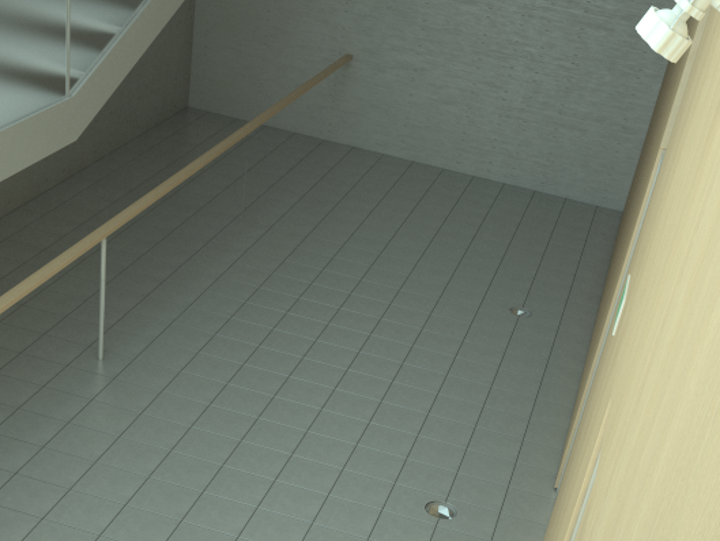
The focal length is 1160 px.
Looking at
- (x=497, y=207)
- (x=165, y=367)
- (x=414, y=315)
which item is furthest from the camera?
(x=497, y=207)

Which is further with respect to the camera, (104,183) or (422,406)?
(104,183)

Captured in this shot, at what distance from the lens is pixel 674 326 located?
2.11 m

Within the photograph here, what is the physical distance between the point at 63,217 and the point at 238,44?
3766 millimetres

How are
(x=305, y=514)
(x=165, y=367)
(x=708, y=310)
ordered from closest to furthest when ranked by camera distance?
(x=708, y=310) < (x=305, y=514) < (x=165, y=367)

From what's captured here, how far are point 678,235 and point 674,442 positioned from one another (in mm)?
1292

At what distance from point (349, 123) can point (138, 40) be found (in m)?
5.40

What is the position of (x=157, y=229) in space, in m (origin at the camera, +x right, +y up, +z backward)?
(-1.65, 0.31, -9.91)

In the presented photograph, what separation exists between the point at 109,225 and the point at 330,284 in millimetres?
2425

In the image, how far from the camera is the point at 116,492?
625 centimetres

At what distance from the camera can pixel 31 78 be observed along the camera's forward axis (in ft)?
21.1

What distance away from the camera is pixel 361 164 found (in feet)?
40.9

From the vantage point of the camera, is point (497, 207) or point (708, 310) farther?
point (497, 207)

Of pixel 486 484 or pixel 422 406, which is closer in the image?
pixel 486 484

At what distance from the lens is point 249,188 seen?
1121 centimetres

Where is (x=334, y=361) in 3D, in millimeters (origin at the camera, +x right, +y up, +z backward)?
(-179, -619, -8194)

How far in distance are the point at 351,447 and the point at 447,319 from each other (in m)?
2.29

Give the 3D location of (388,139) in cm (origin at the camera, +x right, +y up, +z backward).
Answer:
(29, 127, -1284)

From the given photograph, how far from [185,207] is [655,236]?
7.07 meters

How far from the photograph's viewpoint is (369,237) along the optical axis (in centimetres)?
1055

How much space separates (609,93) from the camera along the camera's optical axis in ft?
39.9

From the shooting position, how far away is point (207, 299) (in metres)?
8.82

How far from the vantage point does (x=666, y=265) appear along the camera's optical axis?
287 cm
